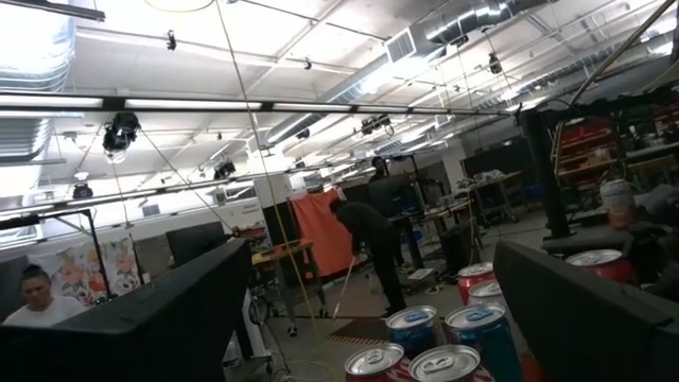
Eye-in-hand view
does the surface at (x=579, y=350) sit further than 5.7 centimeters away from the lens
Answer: Yes
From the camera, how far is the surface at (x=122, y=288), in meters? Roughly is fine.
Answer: 4.00 meters
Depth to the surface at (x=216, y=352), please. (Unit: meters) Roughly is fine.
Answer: 0.08 meters
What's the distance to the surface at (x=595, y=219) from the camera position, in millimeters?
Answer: 1016 millimeters
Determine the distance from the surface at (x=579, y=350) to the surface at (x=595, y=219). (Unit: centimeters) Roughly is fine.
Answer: 118 centimeters
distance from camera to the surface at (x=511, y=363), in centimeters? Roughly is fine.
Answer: 28 centimeters
